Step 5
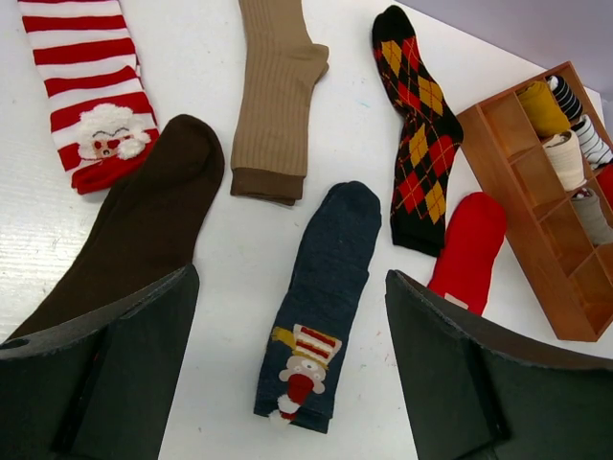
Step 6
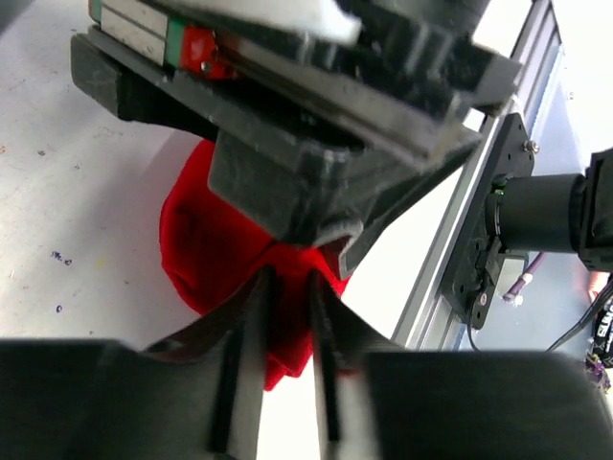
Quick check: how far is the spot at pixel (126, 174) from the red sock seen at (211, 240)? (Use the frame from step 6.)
3.7cm
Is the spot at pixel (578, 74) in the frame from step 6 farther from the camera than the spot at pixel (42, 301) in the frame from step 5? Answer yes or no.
Yes
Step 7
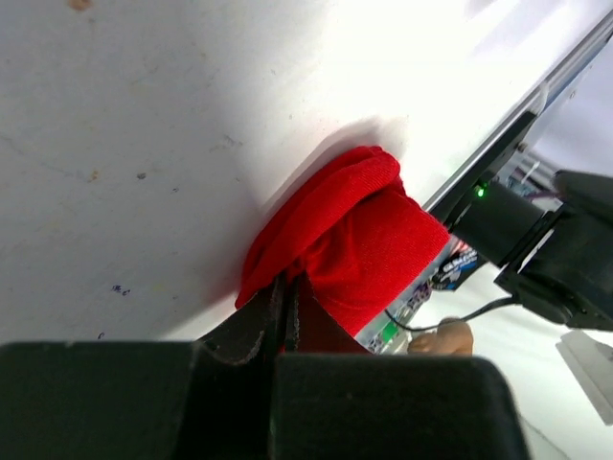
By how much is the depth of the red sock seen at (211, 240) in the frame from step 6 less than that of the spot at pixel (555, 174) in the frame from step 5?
37.6cm
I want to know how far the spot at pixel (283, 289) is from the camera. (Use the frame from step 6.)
14.2cm
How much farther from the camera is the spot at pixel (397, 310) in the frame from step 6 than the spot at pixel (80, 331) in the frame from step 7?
15.6cm
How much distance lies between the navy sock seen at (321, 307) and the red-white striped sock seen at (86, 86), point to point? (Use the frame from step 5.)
28.9cm
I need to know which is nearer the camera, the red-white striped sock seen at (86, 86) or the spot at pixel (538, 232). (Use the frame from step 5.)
The red-white striped sock seen at (86, 86)
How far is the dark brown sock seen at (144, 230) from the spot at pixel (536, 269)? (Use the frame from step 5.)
48.6cm
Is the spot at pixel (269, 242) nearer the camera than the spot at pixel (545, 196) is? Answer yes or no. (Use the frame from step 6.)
Yes
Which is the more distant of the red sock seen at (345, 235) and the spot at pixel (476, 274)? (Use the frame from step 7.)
The spot at pixel (476, 274)
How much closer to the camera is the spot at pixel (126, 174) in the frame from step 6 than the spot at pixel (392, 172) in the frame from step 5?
32.4cm
